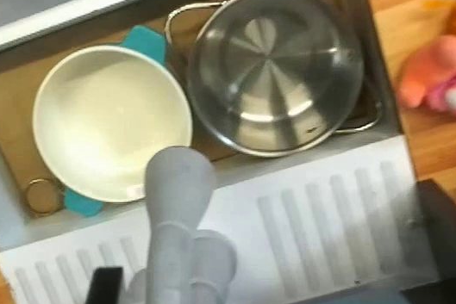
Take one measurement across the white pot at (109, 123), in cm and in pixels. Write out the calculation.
True span ≈ 12.5 cm
Edges: (41, 159), (182, 88)
Apparent span = √((182 - 41)² + (159 - 88)²) = 158 px
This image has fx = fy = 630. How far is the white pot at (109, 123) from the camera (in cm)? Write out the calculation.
Distance = focal length · true span / apparent span = 630 · 12.5 / 158 = 49.8 cm
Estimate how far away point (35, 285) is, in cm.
51.1
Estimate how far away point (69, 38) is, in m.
0.534
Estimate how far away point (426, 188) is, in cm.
44.7
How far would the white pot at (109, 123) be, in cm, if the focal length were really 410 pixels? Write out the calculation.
Distance = focal length · true span / apparent span = 410 · 12.5 / 158 = 32.4 cm
